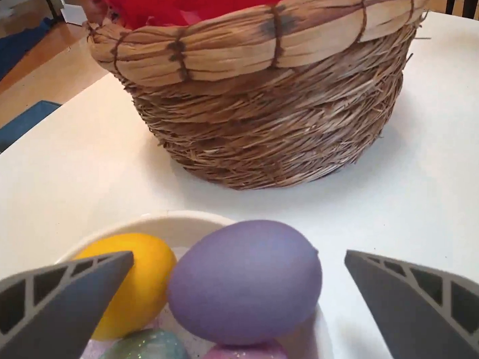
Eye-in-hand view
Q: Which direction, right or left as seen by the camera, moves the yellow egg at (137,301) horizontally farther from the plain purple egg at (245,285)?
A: left
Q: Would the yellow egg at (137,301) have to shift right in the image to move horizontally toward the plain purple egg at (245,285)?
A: yes
